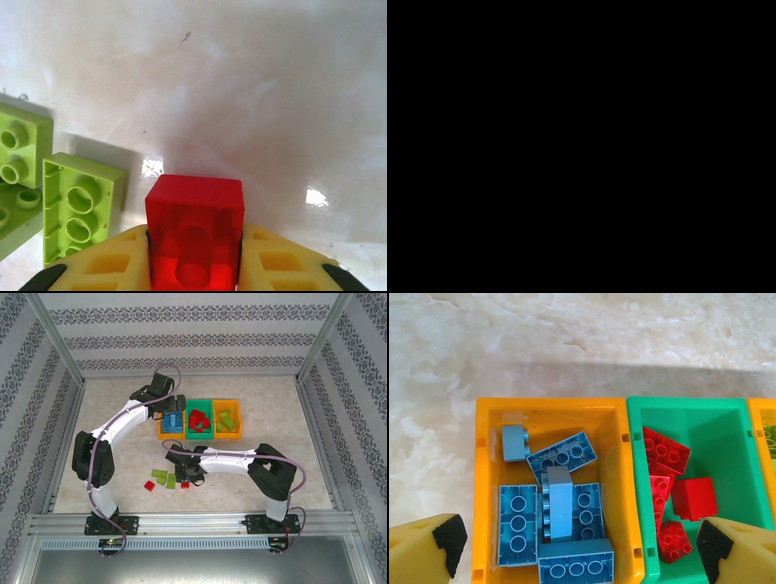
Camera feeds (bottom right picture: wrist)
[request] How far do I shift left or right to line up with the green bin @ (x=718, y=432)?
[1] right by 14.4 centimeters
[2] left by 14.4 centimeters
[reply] 1
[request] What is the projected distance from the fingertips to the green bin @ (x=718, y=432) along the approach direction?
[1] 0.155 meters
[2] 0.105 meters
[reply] 1
